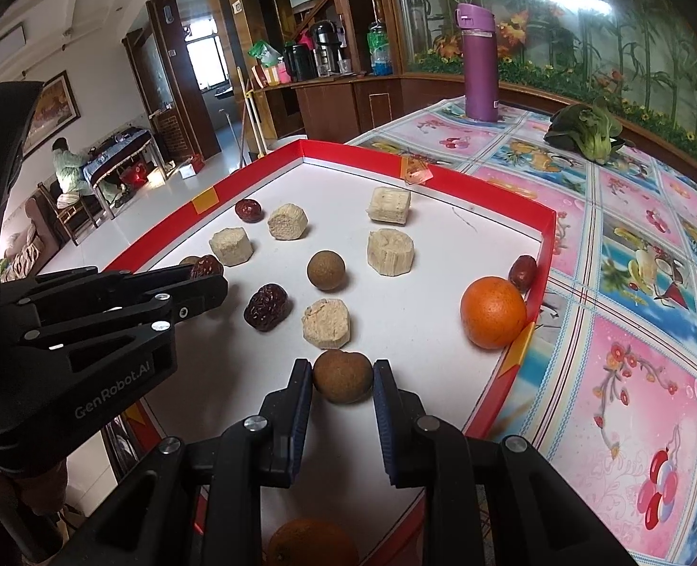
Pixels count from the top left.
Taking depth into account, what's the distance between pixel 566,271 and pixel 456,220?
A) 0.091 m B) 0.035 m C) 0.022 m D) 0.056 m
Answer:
A
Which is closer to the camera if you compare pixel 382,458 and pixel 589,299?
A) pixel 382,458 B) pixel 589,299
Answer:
A
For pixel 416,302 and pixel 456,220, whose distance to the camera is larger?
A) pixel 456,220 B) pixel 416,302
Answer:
A
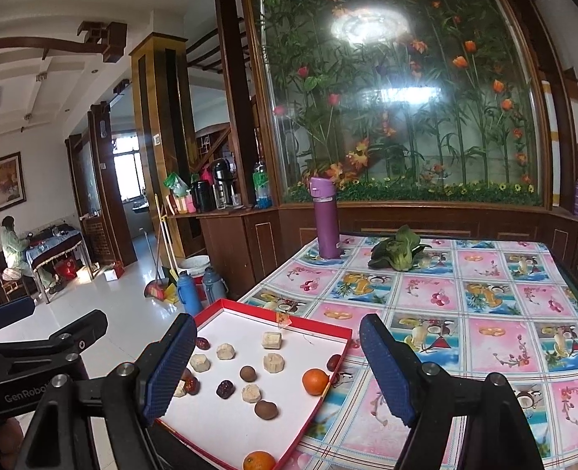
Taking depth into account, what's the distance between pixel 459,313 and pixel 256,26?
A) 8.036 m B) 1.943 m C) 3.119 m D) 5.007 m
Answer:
B
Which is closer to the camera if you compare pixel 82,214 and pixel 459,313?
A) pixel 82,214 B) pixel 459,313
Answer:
B
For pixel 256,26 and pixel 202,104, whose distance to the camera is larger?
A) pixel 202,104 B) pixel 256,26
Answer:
A
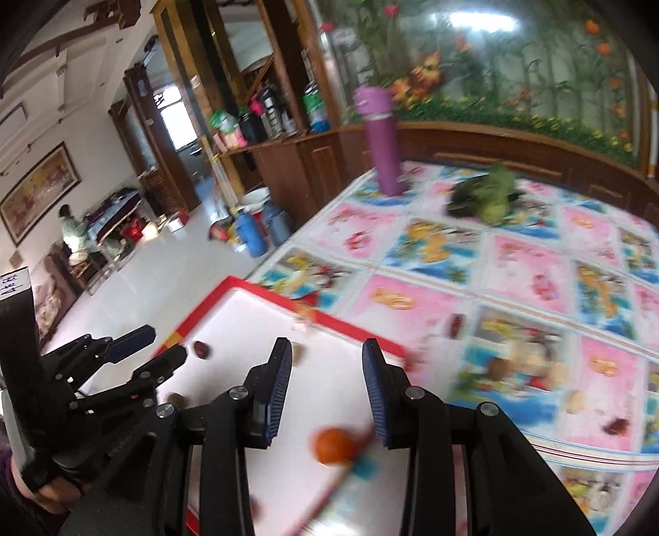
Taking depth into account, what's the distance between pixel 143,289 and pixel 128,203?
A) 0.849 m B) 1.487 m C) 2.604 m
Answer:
B
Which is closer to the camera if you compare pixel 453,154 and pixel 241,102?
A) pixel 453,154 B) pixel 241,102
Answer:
A
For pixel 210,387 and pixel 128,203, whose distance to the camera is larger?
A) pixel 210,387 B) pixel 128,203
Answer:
B
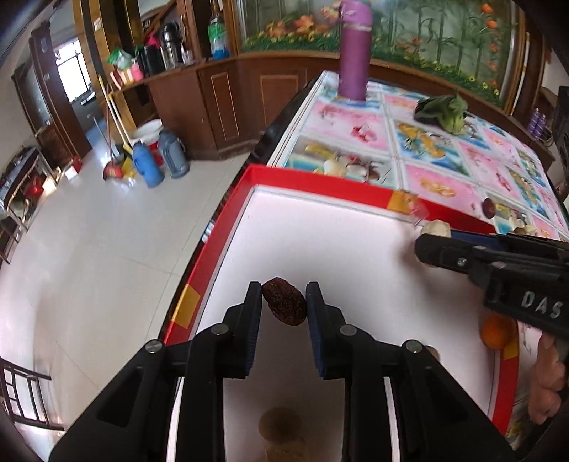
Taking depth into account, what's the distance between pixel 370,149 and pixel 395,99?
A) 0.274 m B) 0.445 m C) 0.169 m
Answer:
A
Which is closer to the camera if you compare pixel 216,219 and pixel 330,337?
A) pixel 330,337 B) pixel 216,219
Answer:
A
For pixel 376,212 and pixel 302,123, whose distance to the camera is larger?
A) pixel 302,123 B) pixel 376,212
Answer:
A
